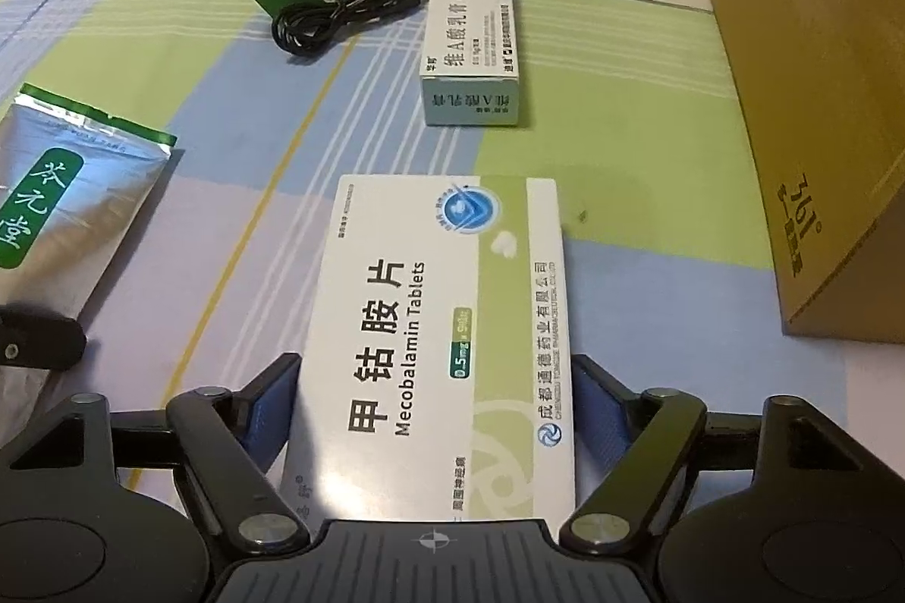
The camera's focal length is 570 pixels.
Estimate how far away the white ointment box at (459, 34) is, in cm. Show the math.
Actual size ≈ 3.9 cm
Opposite edges: (424, 35), (516, 34)
Size in the image = √((516 − 424)² + (35 − 34)²) = 92 px
Depth = focal length × actual size ÷ size in the image = 570 × 3.9 ÷ 92 = 24.2 cm
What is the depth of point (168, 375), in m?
0.17
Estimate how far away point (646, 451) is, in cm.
7.5
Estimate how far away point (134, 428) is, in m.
0.08
